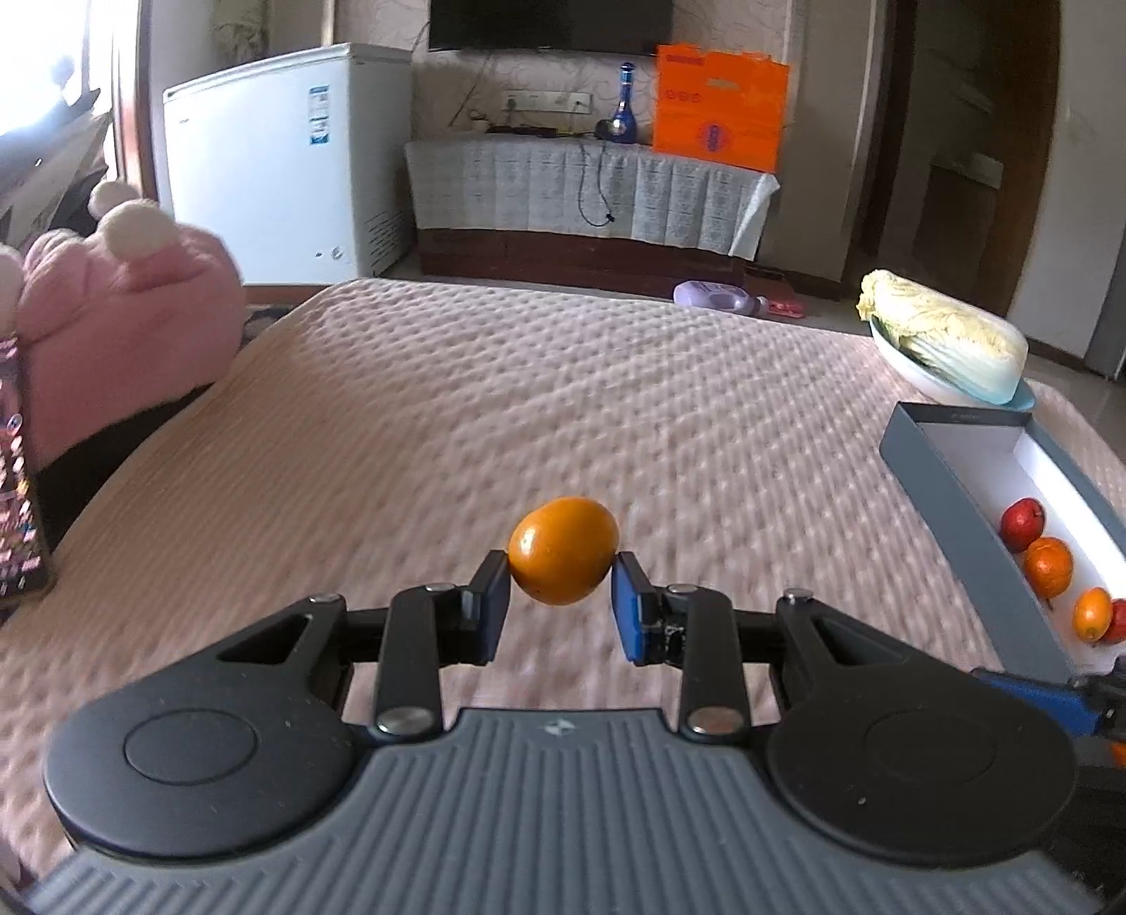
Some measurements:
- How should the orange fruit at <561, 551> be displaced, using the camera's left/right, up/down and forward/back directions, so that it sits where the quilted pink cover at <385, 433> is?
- 10.8 centimetres to the left, 3.5 centimetres up and 16.8 centimetres forward
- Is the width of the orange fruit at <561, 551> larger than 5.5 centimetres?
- no
